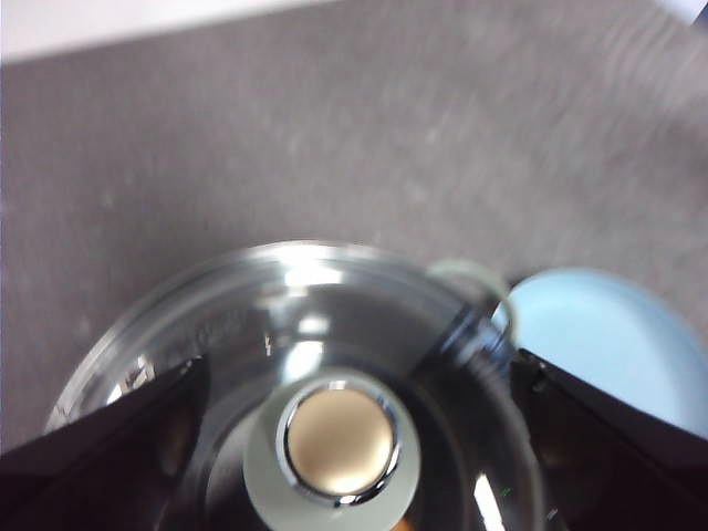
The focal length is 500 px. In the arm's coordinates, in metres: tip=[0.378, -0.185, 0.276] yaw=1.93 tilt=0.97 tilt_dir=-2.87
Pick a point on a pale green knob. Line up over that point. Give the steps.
Pale green knob: at (337, 448)
Spot straight below the gripper: (342, 461)
Error right in the image ≈ -0.001 m
Error up in the image ≈ 0.005 m
Image right, in the arm's axes = (cos(yaw), sin(yaw)) = (cos(1.93), sin(1.93)) = (-0.352, 0.936)
Image up, in the arm's axes = (-sin(yaw), cos(yaw)) = (-0.936, -0.352)
Move = error right × image right + error up × image up = -0.001 × (-0.352, 0.936) + 0.005 × (-0.936, -0.352) = (-0.004, -0.003) m
New position = tip + move = (0.378, -0.185) + (-0.004, -0.003) = (0.374, -0.188) m
Distance to move = √((-0.004)² + (-0.003)²) = 0.005 m
Lined up to begin with (within 0.02 m)? 0.005 < 0.02, so yes
